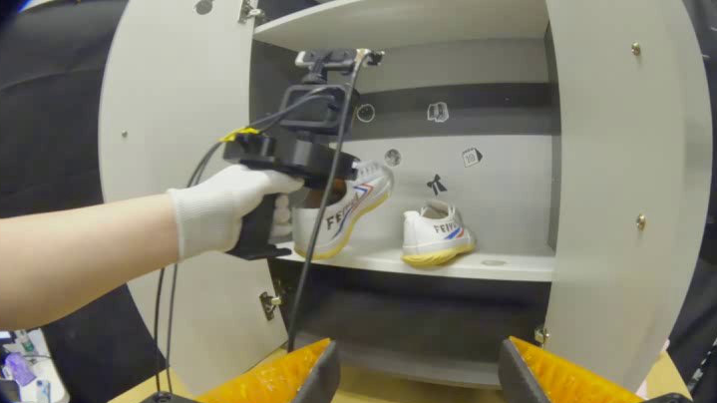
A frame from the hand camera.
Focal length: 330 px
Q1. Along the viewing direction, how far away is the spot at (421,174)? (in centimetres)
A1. 67.7

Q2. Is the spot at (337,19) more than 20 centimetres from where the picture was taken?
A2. yes

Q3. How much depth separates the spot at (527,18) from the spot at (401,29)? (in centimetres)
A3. 11.2

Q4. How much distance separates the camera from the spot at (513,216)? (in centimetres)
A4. 60.4

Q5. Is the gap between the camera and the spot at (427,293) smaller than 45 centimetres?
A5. no

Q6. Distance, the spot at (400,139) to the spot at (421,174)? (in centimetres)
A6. 9.9

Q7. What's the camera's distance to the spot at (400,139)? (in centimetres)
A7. 68.2

